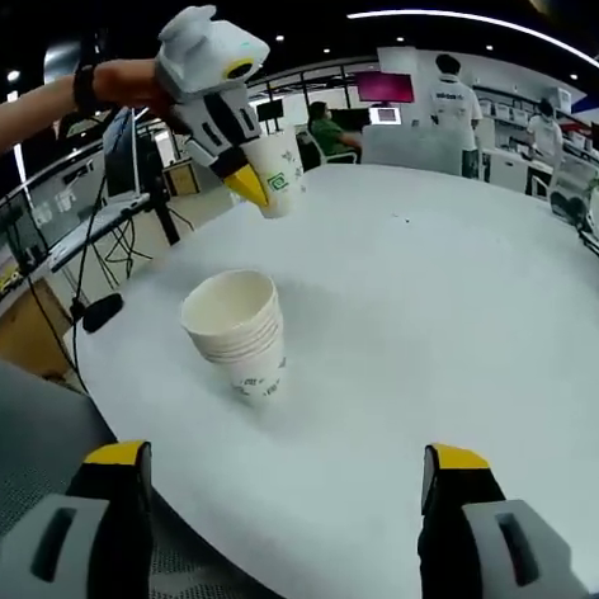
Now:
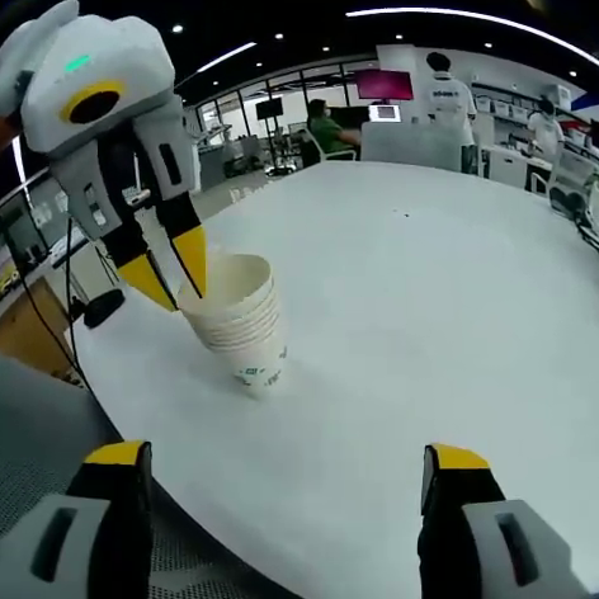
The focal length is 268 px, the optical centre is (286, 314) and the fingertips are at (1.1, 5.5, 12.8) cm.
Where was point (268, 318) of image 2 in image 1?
[267, 329]
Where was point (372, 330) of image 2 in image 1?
[372, 338]
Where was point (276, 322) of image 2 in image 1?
[275, 333]
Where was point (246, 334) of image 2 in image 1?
[246, 345]
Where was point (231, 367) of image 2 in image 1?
[230, 378]
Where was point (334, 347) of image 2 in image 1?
[333, 355]
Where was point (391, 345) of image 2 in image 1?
[391, 353]
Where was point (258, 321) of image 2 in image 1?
[257, 332]
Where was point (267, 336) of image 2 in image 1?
[266, 347]
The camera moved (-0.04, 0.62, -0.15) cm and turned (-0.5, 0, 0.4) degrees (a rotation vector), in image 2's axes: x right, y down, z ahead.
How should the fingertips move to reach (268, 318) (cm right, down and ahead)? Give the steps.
Match in image 1: (267, 329)
Lens distortion: small
Without the rotation = (267, 329) rotated by (0.5, 0, -0.4) degrees = (267, 327)
Disparity in y = 327 - 318 = 9 px, too small to triangulate
Depth ≈ 18.8 cm
Right of the camera = (x - centre x) * depth / focal length = (268 - 286) * 18.8 / 268 = -1.3 cm
Down from the camera = (y - centre y) * depth / focal length = (318 - 314) * 18.8 / 268 = 0.3 cm
From the fingertips = (right, down, depth) - fingertips = (-1.3, 0.3, 18.8) - (1.1, 5.5, 12.8) = (-2.4, -5.2, 6.0) cm
Would the fingertips close on that exact spot? no
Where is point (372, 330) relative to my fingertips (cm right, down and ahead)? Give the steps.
Match in image 1: (372, 338)
Lens distortion: small
Without the rotation = (372, 338) rotated by (0.5, 0, -0.4) degrees = (372, 335)
Disparity in y = 335 - 330 = 5 px, too small to triangulate
Depth ≈ 28.8 cm
Right of the camera ≈ 9.6 cm
Down from the camera ≈ 1.8 cm
From the fingertips = (right, down, depth) - fingertips = (9.6, 1.8, 28.8) - (1.1, 5.5, 12.8) = (8.5, -3.7, 16.0) cm
Would the fingertips close on that exact spot? no
